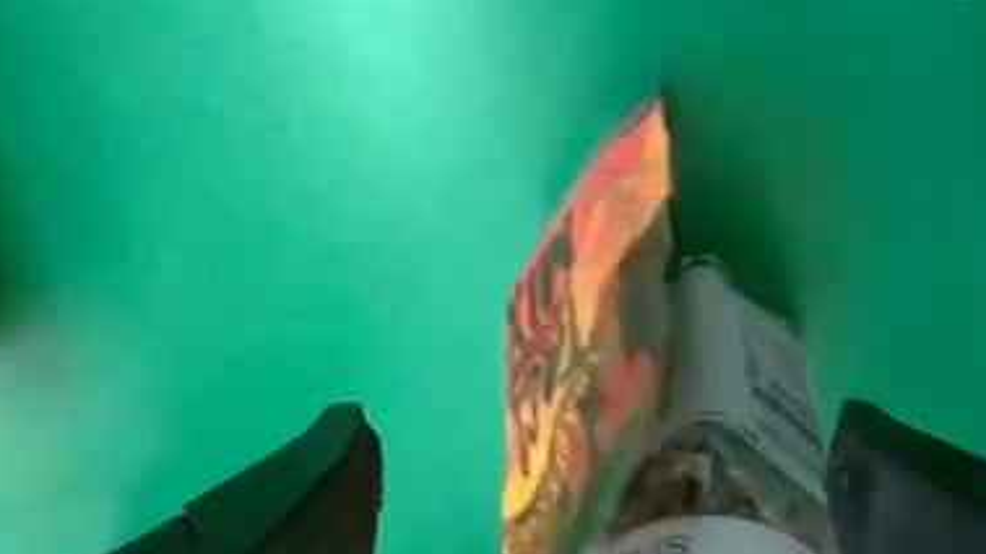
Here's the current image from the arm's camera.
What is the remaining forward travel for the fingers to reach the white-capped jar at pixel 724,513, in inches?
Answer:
0.7 inches
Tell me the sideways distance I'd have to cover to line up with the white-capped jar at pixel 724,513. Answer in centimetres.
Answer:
right by 2.2 centimetres
